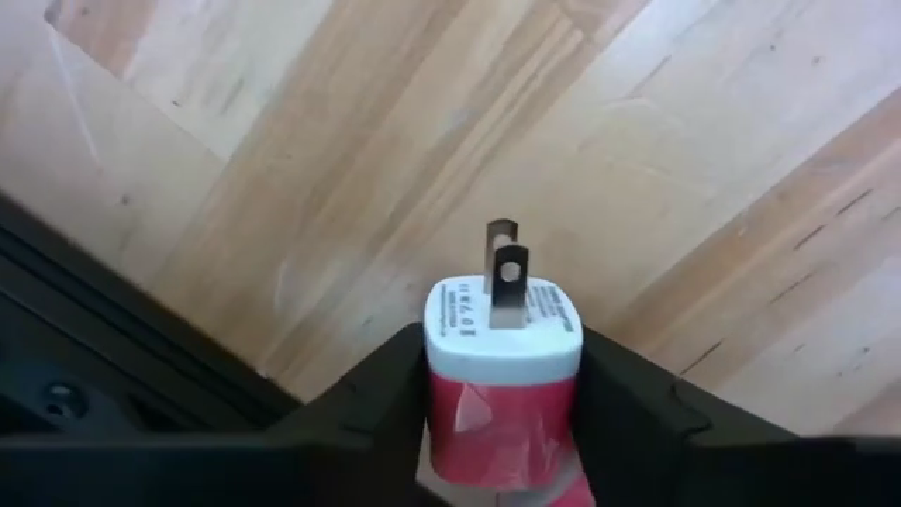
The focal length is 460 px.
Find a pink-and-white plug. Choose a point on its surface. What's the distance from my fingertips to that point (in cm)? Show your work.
Where the fingertips would meet: at (496, 337), depth ≈ 11.0 cm
Pink-and-white plug: at (501, 317), depth ≈ 8.4 cm
Forward = object depth - fingertip depth = 8.4 - 11.0 = -2.6 cm
Right of the fingertips ≈ -0.1 cm
Down from the fingertips ≈ -0.8 cm
Total distance = sqrt(forward^2 + right^2 + down^2) = sqrt((-2.6)^2 + (-0.1)^2 + (-0.8)^2) = 2.7 cm
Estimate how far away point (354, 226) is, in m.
0.10
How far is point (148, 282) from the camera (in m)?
0.11
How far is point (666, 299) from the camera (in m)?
0.10
